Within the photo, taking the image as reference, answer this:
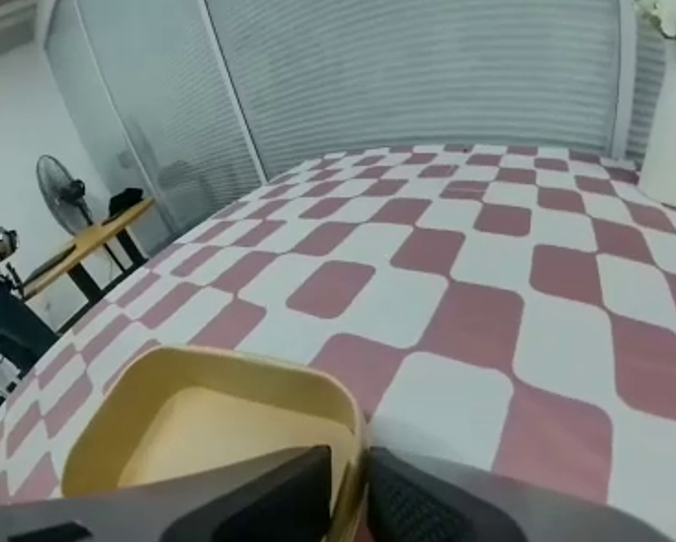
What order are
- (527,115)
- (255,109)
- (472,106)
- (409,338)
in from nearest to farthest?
(409,338)
(527,115)
(472,106)
(255,109)

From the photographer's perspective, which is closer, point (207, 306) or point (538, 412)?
point (538, 412)

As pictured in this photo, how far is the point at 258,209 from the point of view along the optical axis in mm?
547

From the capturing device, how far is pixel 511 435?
0.116 m

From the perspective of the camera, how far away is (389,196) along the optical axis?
43.2 centimetres

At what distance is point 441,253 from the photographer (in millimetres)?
272

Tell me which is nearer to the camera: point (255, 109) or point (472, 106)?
point (472, 106)

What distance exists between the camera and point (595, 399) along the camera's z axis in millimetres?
114

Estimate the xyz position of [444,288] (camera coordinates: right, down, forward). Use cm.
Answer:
(9.2, 1.4, 22.8)

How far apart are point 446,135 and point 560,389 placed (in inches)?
26.21

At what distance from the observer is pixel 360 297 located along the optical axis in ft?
0.806

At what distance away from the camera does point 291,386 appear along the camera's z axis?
0.132 metres

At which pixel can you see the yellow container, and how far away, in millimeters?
(216, 421), 141 millimeters

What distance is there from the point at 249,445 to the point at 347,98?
0.822 m

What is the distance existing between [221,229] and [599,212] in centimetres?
59.6

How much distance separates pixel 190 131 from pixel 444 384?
4.589ft

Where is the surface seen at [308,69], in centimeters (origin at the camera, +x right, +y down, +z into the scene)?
(-8.8, -57.4, 71.8)

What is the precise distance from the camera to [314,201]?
49.6 centimetres
